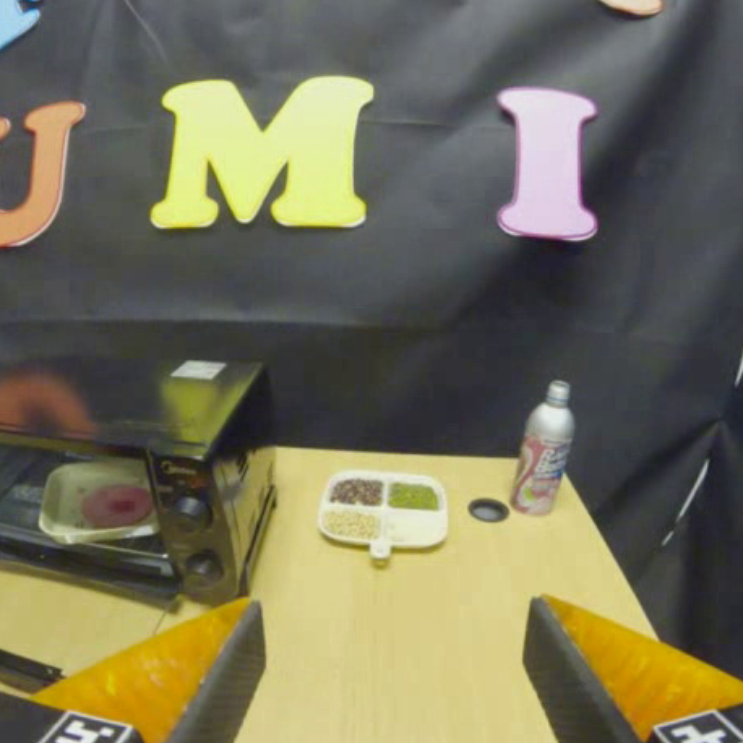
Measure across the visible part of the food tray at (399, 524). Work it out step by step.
Real size: about 15.6 cm
Opposite edges: (318, 510), (446, 520)
Size in the image = sqrt((446 - 318)^2 + (520 - 510)^2) = 128 px
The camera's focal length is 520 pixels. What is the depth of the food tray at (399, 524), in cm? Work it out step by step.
Depth = focal length * real size / size in the image = 520 * 15.6 / 128 = 63.4 cm
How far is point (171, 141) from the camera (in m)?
0.67
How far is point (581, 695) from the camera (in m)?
0.09
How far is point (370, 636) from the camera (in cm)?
44.0
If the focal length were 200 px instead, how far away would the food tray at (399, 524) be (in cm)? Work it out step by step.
Depth = focal length * real size / size in the image = 200 * 15.6 / 128 = 24.4 cm
